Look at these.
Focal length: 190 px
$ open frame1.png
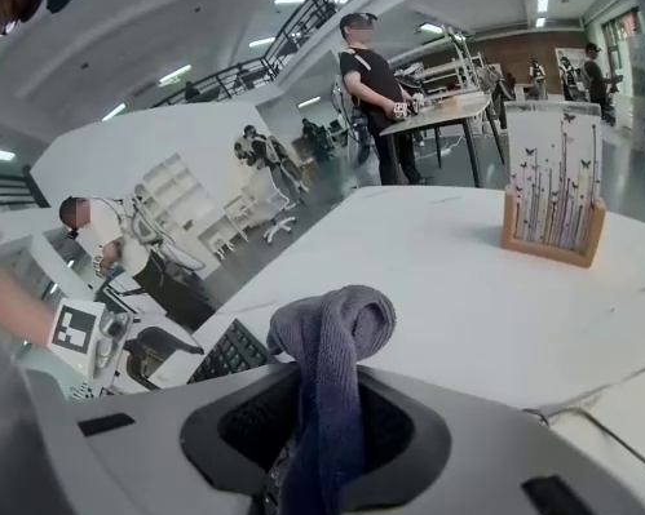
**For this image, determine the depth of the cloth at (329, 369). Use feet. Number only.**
0.3

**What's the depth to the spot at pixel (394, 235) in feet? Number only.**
0.9

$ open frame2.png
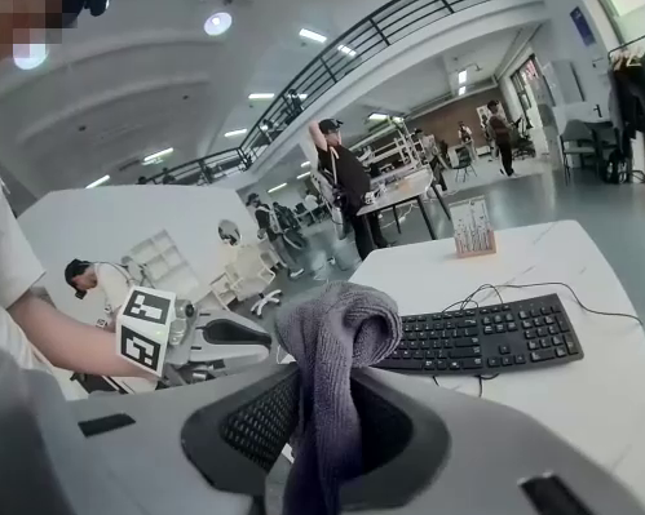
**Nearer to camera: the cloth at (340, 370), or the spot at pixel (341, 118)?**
cloth at (340, 370)

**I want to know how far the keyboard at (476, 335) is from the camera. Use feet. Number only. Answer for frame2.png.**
0.8

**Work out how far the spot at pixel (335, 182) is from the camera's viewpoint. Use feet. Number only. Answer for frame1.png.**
10.2

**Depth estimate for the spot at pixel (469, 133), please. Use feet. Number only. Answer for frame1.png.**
2.7

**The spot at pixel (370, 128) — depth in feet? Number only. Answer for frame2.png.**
14.2

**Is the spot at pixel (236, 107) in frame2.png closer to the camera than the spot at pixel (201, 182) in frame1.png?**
no

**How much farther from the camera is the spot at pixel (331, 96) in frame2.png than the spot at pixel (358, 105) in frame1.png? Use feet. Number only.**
6.2

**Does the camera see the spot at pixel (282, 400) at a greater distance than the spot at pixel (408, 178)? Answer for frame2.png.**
no

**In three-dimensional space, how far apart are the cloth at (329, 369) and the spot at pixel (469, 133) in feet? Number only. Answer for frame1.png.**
4.3

